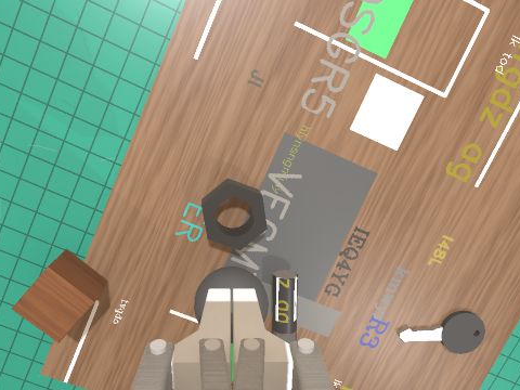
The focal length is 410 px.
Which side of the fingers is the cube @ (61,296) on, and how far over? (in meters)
0.085 meters left
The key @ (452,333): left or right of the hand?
Right
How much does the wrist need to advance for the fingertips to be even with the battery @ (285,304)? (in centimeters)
Approximately 6.9 centimeters
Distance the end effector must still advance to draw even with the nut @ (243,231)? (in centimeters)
Approximately 7.7 centimeters
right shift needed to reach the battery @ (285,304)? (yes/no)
Yes
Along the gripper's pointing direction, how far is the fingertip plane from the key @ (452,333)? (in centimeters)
Approximately 8.2 centimeters
